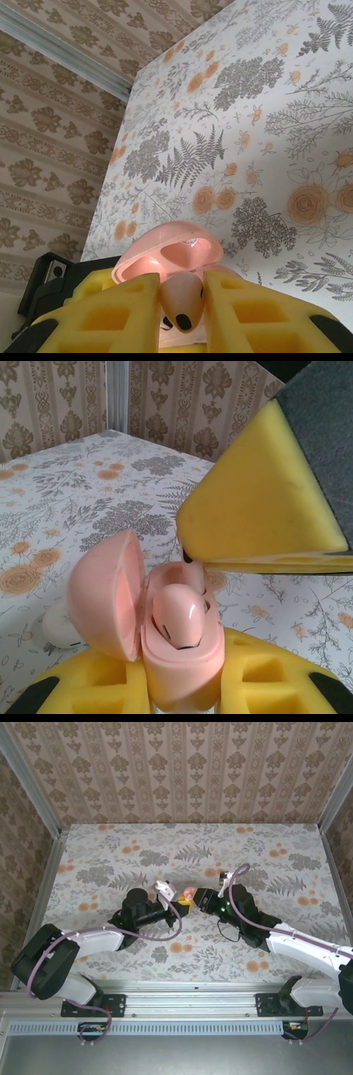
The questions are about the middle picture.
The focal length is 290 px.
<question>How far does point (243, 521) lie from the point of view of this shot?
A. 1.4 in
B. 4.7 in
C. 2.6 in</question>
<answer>C.</answer>
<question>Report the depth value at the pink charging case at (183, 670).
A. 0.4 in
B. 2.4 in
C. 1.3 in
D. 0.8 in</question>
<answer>B.</answer>
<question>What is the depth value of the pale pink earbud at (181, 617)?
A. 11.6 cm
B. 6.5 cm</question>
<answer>B.</answer>
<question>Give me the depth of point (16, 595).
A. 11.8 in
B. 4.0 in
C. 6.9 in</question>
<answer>A.</answer>
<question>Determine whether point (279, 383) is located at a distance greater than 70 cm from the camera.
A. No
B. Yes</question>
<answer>A.</answer>
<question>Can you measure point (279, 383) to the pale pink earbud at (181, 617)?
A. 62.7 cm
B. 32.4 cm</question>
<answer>A.</answer>
